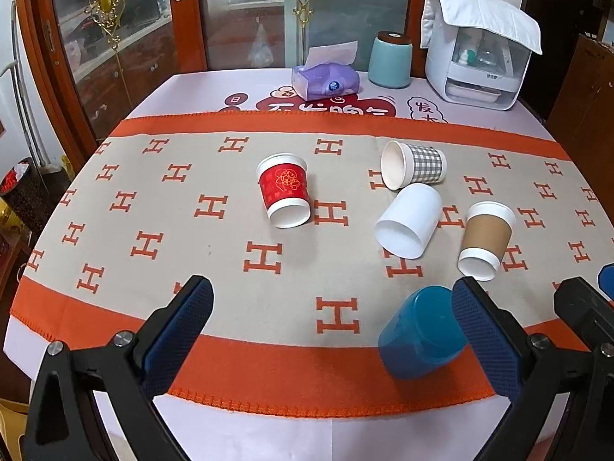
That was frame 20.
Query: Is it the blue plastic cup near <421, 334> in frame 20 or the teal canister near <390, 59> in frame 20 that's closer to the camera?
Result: the blue plastic cup
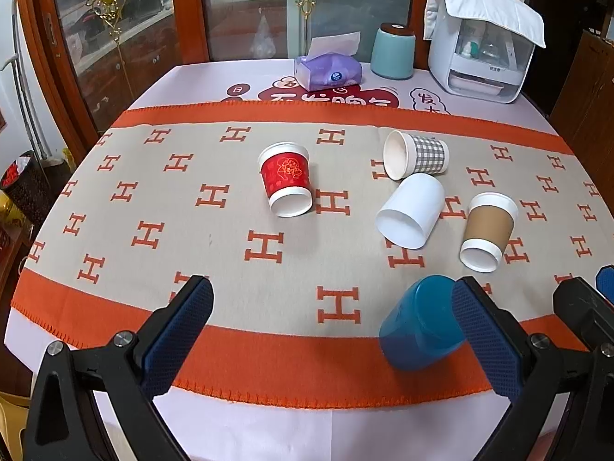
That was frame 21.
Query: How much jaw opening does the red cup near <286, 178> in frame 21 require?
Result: 0.06 m
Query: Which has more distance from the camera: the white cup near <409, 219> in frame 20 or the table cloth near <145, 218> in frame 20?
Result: the table cloth
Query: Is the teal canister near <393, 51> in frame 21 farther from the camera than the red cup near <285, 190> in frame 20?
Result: yep
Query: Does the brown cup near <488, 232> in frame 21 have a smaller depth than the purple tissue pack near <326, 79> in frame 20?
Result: yep
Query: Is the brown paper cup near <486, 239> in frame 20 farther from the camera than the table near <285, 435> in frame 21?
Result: yep
